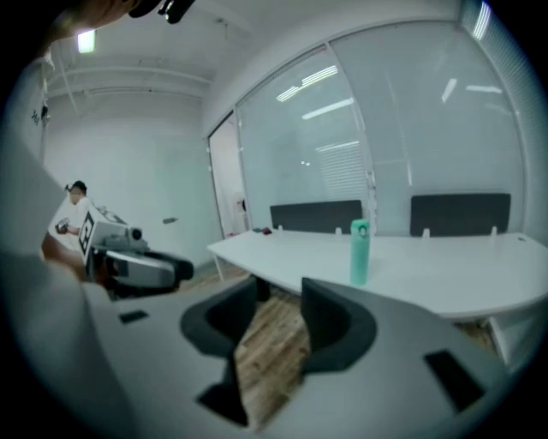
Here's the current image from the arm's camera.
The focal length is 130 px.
Is it the point at x=248, y=246 or the point at x=261, y=183 that's farther from the camera?
the point at x=261, y=183
For this image, determine the depth of the point at x=293, y=131. Report lengths in centimeters.
96.6 centimeters
The point at x=186, y=153: how much farther than the point at x=251, y=180? Report lengths in centimeters.
37.5 centimeters
